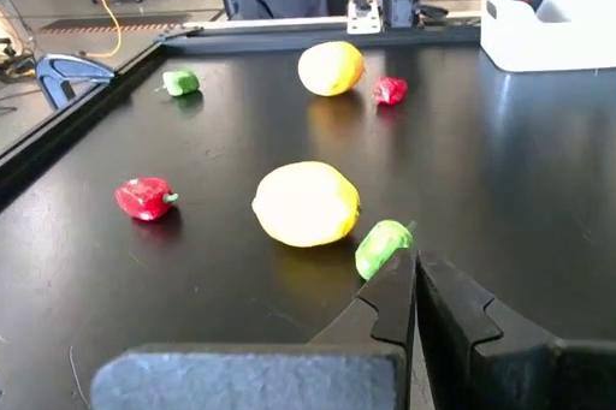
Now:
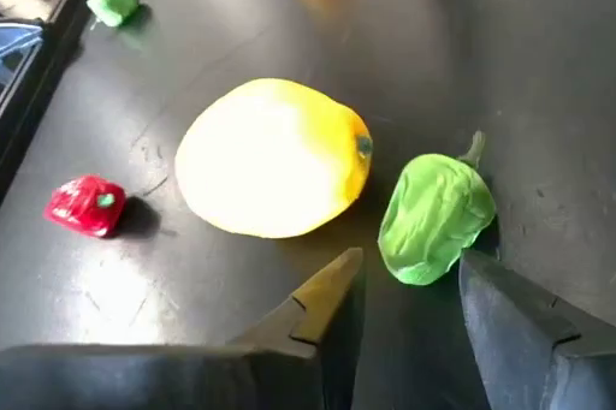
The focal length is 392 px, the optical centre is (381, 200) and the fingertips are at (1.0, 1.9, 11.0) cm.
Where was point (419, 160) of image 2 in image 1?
[385, 222]
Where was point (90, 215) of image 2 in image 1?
[154, 203]
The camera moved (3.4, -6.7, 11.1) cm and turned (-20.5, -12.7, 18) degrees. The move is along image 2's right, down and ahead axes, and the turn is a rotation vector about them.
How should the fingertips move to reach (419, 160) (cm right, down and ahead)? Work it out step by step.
Same point in image 1: (385, 222)
Lens distortion: small
With the camera's turn undone = (385, 222) rotated by (20.5, 12.7, -18) degrees = (459, 61)
Shift in y = 61 - 160 = -99 px
Pixels from centre = 61 - 200 = -139 px
Depth = (focal length * move down - pixels from centre * move ahead) / shift = (392 * (-6.7) - (-139) * 11.1) / (-99) = (-2626.4 - (-1542.9)) / (-99) = -1083.5 / (-99) = 10.9 cm
Right of the camera = (x - centre x) * depth / focal length = (419 - 381) * 10.9 / 392 = 1.1 cm
Down from the camera = (y - centre y) * depth / focal length = (160 - 200) * 10.9 / 392 = -1.1 cm
From the fingertips = (right, down, depth) - fingertips = (1.1, -1.1, 10.9) - (1.0, 1.9, 11.0) = (0.1, -3.0, -0.1) cm
Between the fingers? no
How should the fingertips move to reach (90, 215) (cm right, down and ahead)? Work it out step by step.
Same point in image 1: (154, 203)
Lens distortion: small
With the camera's turn undone = (154, 203) rotated by (20.5, 12.7, -18) degrees = (243, 120)
Shift in x = 243 - 90 = 153 px
Pixels from centre = 243 - 381 = -138 px
Depth = (focal length * move right - pixels from centre * move ahead) / shift = (392 * 3.4 - (-138) * 11.1) / 153 = (1332.8 - (-1531.8)) / 153 = 2864.6 / 153 = 18.7 cm
Right of the camera: about -14.1 cm
Down from the camera: about 0.7 cm
From the fingertips = (right, down, depth) - fingertips = (-14.1, 0.7, 18.7) - (1.0, 1.9, 11.0) = (-15.1, -1.2, 7.7) cm
Between the fingers? no
